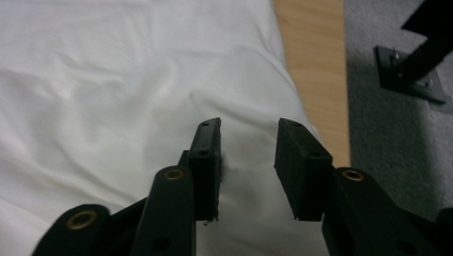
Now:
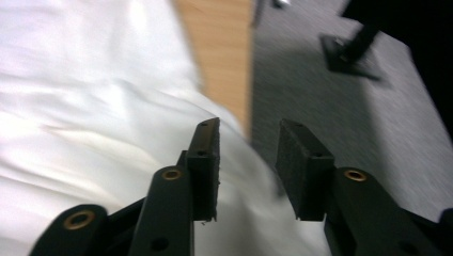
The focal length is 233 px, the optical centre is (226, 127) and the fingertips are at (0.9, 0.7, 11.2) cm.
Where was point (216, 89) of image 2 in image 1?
[315, 119]
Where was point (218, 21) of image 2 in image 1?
[309, 37]
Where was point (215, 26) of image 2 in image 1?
[306, 42]
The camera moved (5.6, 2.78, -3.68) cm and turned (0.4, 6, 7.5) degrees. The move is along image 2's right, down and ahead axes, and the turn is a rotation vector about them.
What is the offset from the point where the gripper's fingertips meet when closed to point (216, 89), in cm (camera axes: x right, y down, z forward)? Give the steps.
Match in image 1: (315, 119)
Lens distortion: small
Corrected for the turn = (315, 119) rotated by (-0.4, -6, -7.5) degrees = (286, 111)
Shift in x = 286 − 216 = 70 px
Pixels from centre = 286 − 226 = 60 px
Depth = (focal length × move right − pixels from centre × move ahead) / shift = (233 × 5.6 − 60 × (-3.68)) / 70 = (1304.8 − (-220.8)) / 70 = 1525.6 / 70 = 21.8 cm
Right of the camera = (x − centre x) × depth / focal length = (216 − 226) × 21.8 / 233 = -0.9 cm
Down from the camera = (y − centre y) × depth / focal length = (89 − 127) × 21.8 / 233 = -3.6 cm
Offset = (right, down, depth) − fingertips = (-0.9, -3.6, 21.8) − (0.9, 0.7, 11.2) = (-1.8, -4.3, 10.6) cm
Between the fingers? no
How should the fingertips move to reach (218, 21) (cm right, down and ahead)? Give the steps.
Match in image 1: (309, 37)
Lens distortion: small
Corrected for the turn = (309, 37) rotated by (-0.4, -6, -7.5) degrees = (270, 33)
Shift in x = 270 − 218 = 52 px
Pixels from centre = 270 − 226 = 44 px
Depth = (focal length × move right − pixels from centre × move ahead) / shift = (233 × 5.6 − 44 × (-3.68)) / 52 = (1304.8 − (-161.92)) / 52 = 1466.72 / 52 = 28.2 cm
Right of the camera = (x − centre x) × depth / focal length = (218 − 226) × 28.2 / 233 = -1.0 cm
Down from the camera = (y − centre y) × depth / focal length = (21 − 127) × 28.2 / 233 = -12.8 cm
Offset = (right, down, depth) − fingertips = (-1.0, -12.8, 28.2) − (0.9, 0.7, 11.2) = (-1.9, -13.5, 17.0) cm
Between the fingers? no
